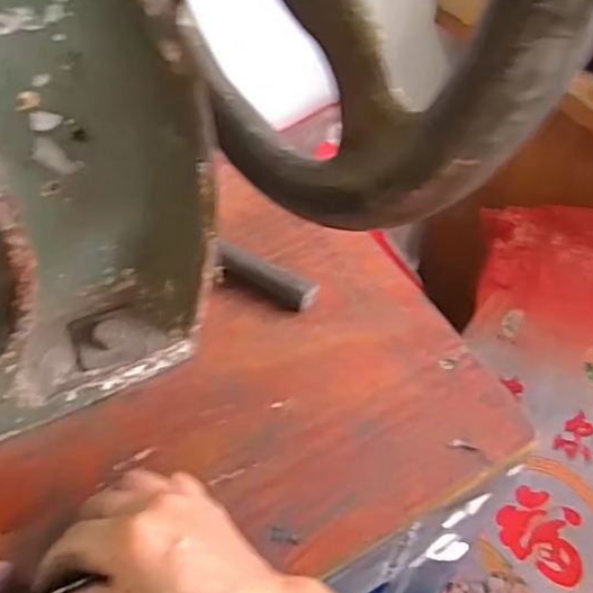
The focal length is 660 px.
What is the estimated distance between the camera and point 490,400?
0.441 meters

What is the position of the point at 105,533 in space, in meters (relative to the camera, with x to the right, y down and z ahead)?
(-0.087, 0.106, 0.314)

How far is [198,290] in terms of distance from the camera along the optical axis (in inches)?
16.32

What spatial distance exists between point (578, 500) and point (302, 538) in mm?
483

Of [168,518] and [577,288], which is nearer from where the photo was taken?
[168,518]

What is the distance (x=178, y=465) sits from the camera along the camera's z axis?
402mm

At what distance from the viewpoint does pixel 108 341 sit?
0.420 meters

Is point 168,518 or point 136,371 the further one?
point 136,371

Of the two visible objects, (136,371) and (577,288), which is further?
(577,288)

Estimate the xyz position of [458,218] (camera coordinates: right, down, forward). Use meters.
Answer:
(0.265, -0.131, 1.059)

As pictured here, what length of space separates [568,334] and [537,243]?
117mm

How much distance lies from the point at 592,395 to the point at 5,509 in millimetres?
619

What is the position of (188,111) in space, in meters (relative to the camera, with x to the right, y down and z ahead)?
(-0.056, -0.096, 0.330)

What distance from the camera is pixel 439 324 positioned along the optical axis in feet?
1.570

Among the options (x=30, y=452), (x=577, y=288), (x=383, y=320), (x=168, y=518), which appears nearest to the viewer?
(x=168, y=518)

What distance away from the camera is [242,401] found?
0.434 m

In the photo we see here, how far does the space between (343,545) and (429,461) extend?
74mm

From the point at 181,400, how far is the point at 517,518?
535 millimetres

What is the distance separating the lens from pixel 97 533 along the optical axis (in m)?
0.315

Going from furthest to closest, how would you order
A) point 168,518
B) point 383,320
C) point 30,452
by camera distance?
point 383,320
point 30,452
point 168,518

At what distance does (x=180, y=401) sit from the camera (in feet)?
1.415

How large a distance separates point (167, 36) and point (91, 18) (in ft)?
0.157

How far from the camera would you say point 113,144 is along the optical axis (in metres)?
0.367
